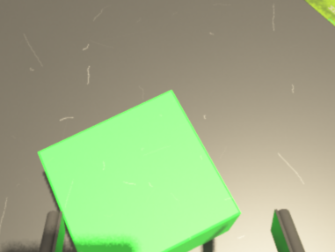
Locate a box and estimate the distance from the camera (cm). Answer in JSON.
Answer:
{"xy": [137, 192], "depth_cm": 20.6}

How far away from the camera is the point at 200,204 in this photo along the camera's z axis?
204 mm

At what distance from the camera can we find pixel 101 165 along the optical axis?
21.0cm

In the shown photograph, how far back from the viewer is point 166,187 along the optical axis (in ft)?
0.677

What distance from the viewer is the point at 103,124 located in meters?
0.217

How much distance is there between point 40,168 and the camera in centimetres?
26.4

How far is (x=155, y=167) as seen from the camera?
210 millimetres

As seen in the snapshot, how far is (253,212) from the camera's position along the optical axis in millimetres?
255

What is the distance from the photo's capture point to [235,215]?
0.664 feet
